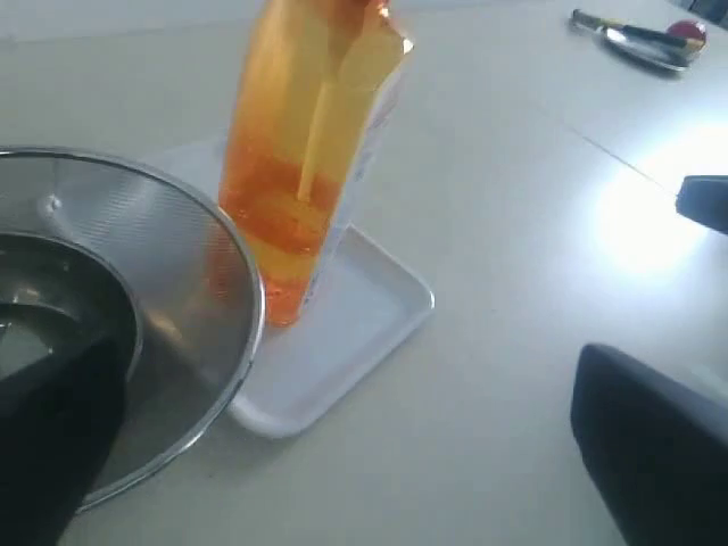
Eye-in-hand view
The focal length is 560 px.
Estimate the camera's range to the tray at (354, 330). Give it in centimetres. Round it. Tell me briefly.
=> Relative to the camera, the tray at (354, 330) sits at a depth of 41 centimetres.
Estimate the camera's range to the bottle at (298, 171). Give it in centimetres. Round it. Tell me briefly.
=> Relative to the camera, the bottle at (298, 171) sits at a depth of 32 centimetres.
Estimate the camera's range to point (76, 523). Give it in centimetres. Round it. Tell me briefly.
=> Relative to the camera, point (76, 523) sits at a depth of 27 centimetres.
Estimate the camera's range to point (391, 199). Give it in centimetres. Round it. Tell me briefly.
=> Relative to the camera, point (391, 199) sits at a depth of 54 centimetres.
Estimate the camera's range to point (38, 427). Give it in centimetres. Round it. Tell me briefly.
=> Relative to the camera, point (38, 427) sits at a depth of 9 centimetres.
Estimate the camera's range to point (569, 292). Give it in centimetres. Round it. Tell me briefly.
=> Relative to the camera, point (569, 292) sits at a depth of 51 centimetres.
